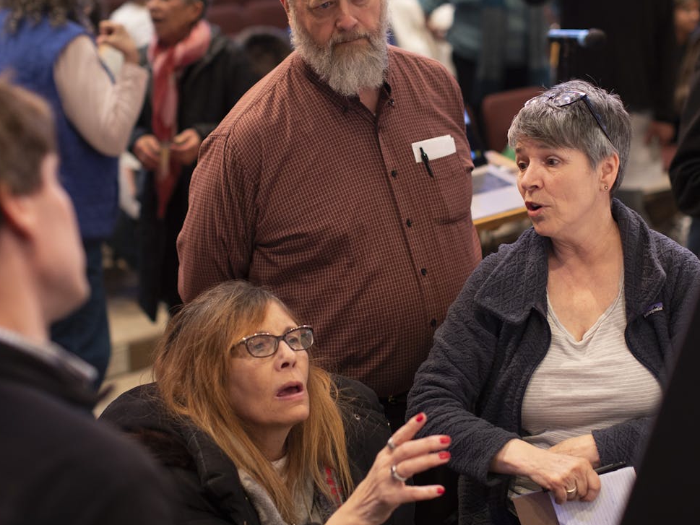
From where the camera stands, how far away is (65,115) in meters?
3.19

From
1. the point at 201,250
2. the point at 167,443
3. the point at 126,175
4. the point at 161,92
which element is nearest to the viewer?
the point at 167,443

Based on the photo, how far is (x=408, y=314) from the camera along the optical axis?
7.13 feet

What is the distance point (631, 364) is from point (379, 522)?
2.01 feet

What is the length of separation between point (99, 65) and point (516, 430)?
1.98 m

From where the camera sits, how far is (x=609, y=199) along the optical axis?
1.91 metres

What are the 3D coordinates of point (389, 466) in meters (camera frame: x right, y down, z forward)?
(0.06, 0.29, 1.43)

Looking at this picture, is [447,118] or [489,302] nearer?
[489,302]

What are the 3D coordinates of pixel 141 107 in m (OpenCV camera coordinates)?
(-0.68, -0.51, 3.32)

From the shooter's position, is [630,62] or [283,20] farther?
[283,20]

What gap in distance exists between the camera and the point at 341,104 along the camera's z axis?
2215mm

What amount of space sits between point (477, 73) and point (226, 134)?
3.17 m

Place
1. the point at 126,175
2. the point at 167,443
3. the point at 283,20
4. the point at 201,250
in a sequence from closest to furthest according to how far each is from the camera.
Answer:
the point at 167,443, the point at 201,250, the point at 126,175, the point at 283,20

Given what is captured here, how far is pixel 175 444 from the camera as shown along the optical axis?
5.50 ft

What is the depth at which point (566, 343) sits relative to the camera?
185 cm

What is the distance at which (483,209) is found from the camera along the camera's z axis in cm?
288

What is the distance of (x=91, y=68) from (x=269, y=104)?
3.90 feet

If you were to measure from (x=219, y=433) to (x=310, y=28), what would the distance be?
926 millimetres

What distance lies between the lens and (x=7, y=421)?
2.67 feet

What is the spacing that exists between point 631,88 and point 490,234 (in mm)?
1135

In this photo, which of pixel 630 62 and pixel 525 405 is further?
pixel 630 62

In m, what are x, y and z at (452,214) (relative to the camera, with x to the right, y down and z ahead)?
(0.23, -0.11, 2.27)

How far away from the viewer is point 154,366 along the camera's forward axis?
73.1 inches
